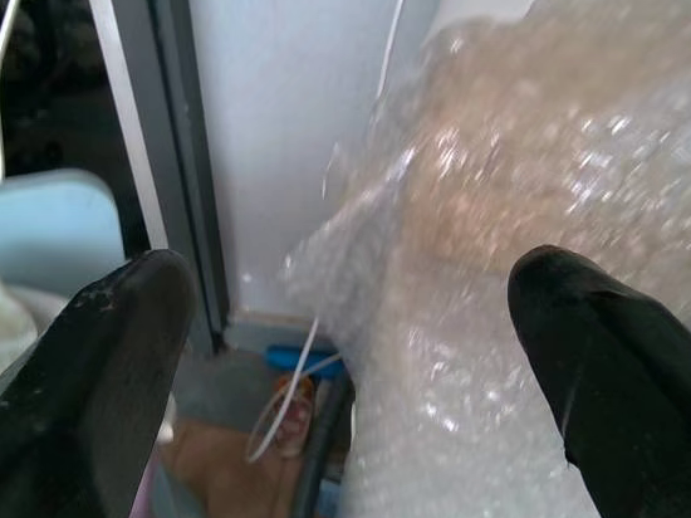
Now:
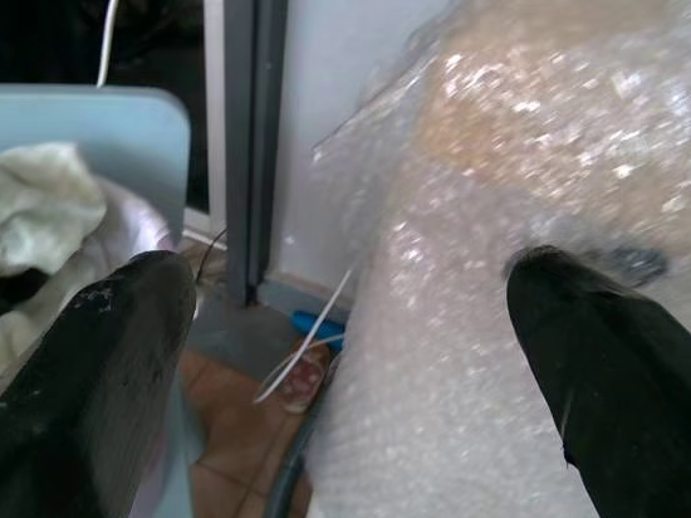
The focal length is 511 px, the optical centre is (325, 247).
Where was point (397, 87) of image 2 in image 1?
[383, 177]
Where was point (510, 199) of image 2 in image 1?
hidden
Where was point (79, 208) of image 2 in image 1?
[3, 341]
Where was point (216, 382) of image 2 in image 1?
[202, 445]
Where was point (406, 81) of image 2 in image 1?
[389, 170]
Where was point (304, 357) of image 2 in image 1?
[293, 397]
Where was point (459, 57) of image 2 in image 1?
[456, 137]
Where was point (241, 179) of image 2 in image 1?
[183, 227]
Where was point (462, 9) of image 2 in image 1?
[443, 71]
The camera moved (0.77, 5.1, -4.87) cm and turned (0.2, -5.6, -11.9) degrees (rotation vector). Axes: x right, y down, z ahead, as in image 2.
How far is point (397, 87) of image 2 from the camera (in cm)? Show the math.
Match in image 1: (383, 177)
Lens distortion: small
With the camera's turn undone = (383, 177) rotated by (-0.2, 5.6, 11.9) degrees = (447, 197)
Disparity in y = 197 - 87 = 110 px
Pixels from centre = 197 - 247 = -50 px
Depth = (focal length * move down - pixels from centre * move ahead) / disparity = (511 * 5.1 - (-50) * (-4.87)) / 110 = (2606.1 - 243.5) / 110 = 2362.6 / 110 = 21.5 cm
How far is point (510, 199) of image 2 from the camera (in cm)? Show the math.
Match in image 1: hidden, so can't triangulate
Depth by eye ~ 19.8 cm
